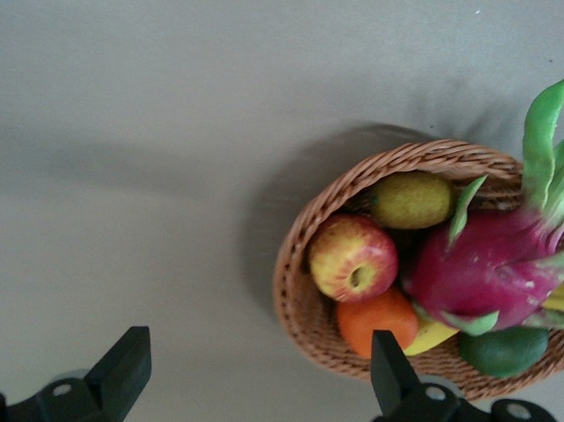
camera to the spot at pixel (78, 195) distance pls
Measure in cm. 31.5 cm
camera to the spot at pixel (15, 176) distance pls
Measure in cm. 30.3 cm
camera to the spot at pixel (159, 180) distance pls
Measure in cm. 31.5 cm
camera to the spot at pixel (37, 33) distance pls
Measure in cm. 26.2 cm
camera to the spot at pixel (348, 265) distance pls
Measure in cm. 27.8 cm
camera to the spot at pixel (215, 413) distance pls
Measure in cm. 44.1 cm
